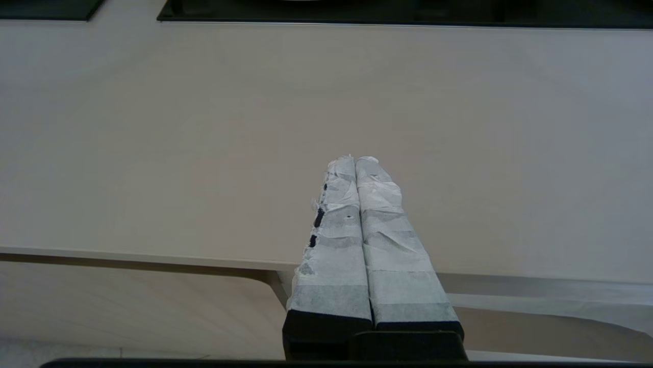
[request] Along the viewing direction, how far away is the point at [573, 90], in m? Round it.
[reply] 0.31 meters
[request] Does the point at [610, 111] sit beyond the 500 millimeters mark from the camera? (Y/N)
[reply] N
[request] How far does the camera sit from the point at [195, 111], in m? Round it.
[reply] 0.31 meters
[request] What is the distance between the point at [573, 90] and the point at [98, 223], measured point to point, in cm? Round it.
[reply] 43 centimeters
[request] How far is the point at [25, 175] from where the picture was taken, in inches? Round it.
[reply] 11 inches
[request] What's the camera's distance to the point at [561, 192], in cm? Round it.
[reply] 26 centimeters
